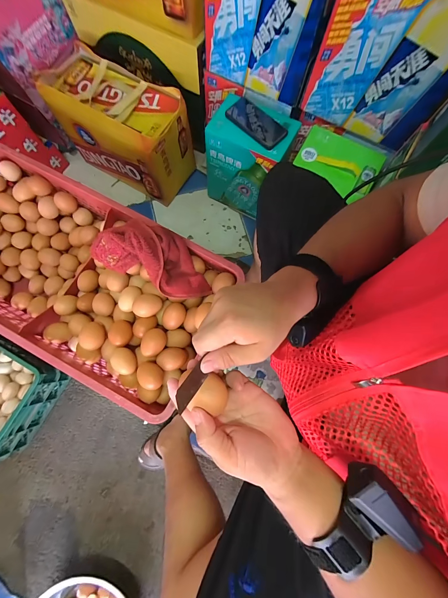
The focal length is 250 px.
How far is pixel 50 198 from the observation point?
0.582m

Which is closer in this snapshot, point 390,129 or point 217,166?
point 390,129

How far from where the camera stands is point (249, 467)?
0.670 feet

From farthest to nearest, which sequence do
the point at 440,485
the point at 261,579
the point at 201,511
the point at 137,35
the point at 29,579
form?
the point at 29,579 → the point at 137,35 → the point at 201,511 → the point at 261,579 → the point at 440,485

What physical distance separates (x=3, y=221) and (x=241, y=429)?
68.8 centimetres

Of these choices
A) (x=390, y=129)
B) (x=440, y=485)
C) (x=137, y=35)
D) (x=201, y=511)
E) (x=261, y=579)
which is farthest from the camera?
(x=137, y=35)

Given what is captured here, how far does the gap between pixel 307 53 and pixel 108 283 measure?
0.623 metres

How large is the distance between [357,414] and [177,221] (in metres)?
0.781

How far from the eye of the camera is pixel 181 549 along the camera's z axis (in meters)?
0.391

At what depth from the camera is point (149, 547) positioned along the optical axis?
774 mm

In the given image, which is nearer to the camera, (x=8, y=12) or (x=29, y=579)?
(x=8, y=12)

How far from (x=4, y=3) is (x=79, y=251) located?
0.621 m

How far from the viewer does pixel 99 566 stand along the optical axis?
0.768 meters

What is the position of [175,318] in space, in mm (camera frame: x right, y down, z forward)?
(-92, 37, 480)

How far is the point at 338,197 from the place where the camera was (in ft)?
1.298

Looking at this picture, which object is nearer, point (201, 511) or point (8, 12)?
point (201, 511)

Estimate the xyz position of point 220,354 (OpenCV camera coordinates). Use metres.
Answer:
(-0.003, 0.050, 0.229)

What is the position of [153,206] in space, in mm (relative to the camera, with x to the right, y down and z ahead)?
(-246, -322, 890)

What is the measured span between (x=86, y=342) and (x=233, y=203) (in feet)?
2.037

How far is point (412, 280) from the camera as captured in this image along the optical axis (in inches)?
8.84

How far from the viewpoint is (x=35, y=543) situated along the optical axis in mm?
770

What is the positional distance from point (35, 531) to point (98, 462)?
0.244 m

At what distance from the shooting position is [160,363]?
0.454 m
